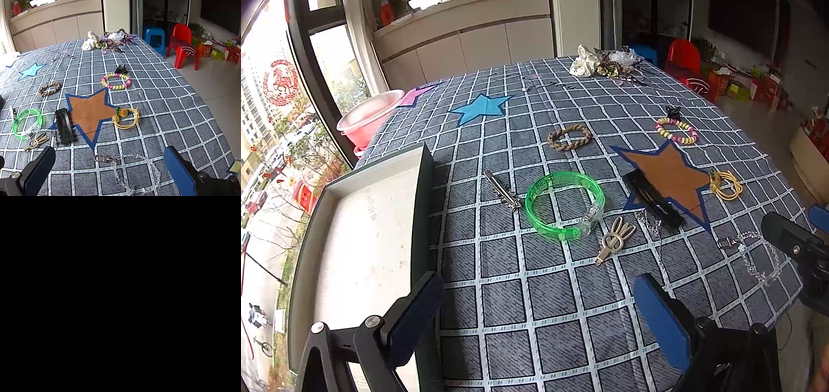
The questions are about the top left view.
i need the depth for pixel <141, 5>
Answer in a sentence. The estimated depth of pixel <141, 5> from the camera is 1123mm.
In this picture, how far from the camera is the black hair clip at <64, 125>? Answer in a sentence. The distance between the lens and the black hair clip at <64, 125> is 218mm.
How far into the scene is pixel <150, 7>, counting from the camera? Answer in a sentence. From the lens, pixel <150, 7> is about 1460mm away.
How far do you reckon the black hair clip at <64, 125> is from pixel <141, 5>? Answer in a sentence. The 3D distance between the black hair clip at <64, 125> and pixel <141, 5> comes to 1444mm.
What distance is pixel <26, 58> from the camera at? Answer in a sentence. The camera is separated from pixel <26, 58> by 507mm.
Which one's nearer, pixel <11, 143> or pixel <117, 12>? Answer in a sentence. For pixel <11, 143> versus pixel <117, 12>, closer to the camera is pixel <11, 143>.
